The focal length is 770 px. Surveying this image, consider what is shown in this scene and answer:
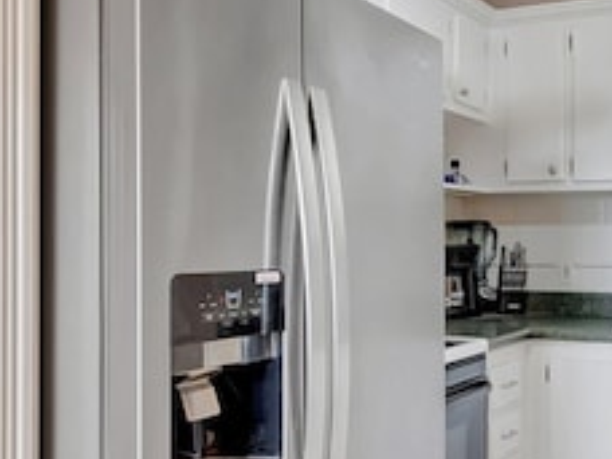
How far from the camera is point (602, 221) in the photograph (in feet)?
11.0

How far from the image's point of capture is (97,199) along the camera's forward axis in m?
1.19

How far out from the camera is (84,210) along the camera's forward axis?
120 centimetres

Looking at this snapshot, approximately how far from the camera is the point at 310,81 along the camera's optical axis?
144 cm

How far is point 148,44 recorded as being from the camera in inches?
46.8

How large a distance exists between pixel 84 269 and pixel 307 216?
1.19ft

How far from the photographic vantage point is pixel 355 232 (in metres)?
1.54

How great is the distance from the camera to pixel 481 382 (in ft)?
8.16

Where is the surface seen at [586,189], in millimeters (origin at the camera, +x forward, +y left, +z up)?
(3179, -1213, 181)

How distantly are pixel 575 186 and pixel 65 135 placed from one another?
2.46 metres

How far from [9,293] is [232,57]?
47 centimetres

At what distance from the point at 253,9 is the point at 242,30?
0.15 ft

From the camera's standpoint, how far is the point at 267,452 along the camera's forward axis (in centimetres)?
136

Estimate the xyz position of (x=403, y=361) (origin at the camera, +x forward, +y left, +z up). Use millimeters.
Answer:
(1682, -220, -288)

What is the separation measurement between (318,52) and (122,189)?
47 cm

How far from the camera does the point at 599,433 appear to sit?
276cm

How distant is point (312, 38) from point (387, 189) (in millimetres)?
360

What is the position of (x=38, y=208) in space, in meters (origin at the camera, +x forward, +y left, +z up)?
(1.20, 0.34, 0.03)
